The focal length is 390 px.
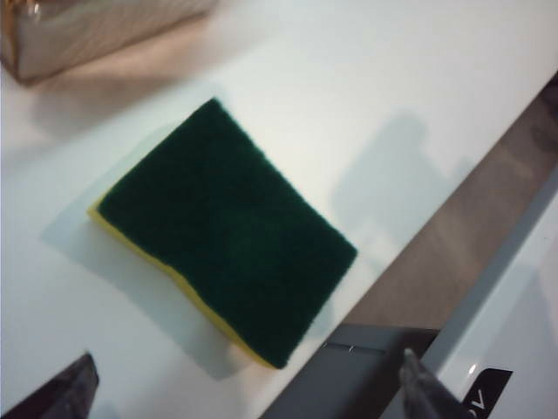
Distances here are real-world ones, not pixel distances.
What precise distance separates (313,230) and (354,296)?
6.6 centimetres

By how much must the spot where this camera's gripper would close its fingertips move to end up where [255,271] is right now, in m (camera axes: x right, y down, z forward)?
(-0.004, -0.012, 0.075)

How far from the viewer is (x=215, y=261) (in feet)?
0.535

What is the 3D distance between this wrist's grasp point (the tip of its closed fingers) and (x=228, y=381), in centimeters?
10.4

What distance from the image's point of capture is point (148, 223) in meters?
0.151

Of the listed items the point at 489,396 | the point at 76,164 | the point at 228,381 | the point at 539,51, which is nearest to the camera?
the point at 76,164

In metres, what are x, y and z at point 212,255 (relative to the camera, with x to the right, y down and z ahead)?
(-0.031, 0.018, 0.163)

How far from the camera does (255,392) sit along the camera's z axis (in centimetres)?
19.4

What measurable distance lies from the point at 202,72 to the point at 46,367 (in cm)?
14.8

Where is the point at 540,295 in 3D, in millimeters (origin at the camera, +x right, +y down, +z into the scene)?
(208, 70, 326)

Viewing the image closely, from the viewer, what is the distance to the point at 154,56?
0.190m

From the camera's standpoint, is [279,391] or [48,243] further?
[279,391]

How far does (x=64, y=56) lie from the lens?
15.7cm

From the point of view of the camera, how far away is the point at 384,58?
0.265 metres

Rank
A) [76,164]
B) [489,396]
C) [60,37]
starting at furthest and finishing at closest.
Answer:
[489,396]
[76,164]
[60,37]

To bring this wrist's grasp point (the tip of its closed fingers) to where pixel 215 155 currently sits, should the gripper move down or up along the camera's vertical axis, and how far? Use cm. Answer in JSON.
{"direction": "up", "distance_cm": 6.1}

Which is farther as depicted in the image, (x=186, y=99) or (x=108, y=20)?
(x=186, y=99)

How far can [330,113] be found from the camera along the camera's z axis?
0.778ft

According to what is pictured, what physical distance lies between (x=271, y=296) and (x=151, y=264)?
0.056 m

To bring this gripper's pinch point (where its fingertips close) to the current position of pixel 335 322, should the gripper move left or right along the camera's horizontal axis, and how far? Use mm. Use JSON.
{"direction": "right", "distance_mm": 37}

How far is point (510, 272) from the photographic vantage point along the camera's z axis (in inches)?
12.66

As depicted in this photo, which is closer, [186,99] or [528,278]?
[186,99]

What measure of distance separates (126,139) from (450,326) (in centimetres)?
26.2

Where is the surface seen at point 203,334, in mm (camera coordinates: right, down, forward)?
(-39, 58, 185)

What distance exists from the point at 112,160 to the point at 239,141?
0.184ft

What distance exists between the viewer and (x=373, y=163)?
249 millimetres

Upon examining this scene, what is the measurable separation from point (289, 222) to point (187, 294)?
0.054m
